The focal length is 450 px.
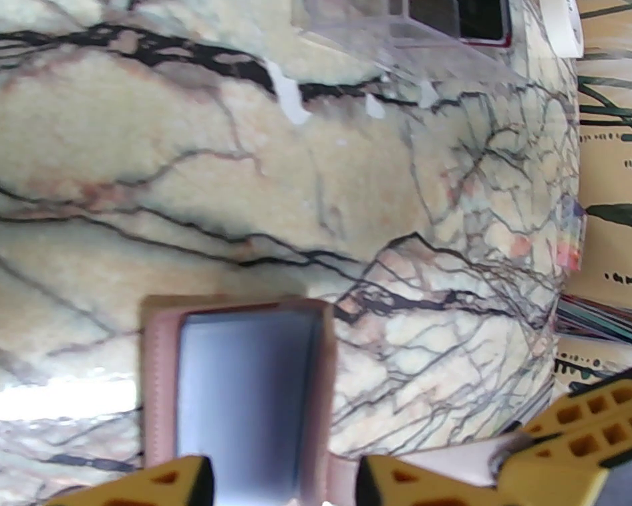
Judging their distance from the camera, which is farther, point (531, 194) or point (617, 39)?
point (617, 39)

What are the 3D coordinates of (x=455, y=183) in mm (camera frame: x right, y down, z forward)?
(92, -46, 284)

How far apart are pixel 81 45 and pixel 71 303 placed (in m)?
0.081

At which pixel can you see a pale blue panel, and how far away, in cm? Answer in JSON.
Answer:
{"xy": [245, 392], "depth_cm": 16.6}

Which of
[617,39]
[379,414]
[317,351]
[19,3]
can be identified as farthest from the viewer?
[617,39]

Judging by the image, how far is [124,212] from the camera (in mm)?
133

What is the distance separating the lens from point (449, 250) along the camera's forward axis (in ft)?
0.942

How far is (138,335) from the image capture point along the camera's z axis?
0.141m

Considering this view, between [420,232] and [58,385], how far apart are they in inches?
8.08

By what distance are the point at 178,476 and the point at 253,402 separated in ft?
0.312

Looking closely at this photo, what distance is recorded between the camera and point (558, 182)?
504mm

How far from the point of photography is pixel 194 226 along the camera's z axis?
0.152 meters

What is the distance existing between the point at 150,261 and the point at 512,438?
0.449 ft

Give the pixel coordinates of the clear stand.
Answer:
[359, 4]

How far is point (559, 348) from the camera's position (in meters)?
0.668

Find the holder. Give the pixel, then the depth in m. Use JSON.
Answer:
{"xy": [155, 377], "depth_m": 0.144}

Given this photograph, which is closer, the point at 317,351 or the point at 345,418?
the point at 317,351

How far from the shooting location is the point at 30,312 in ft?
0.370

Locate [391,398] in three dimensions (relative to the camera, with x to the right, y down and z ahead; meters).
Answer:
(0.047, 0.089, 0.263)

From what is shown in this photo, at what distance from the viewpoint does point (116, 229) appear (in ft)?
0.430
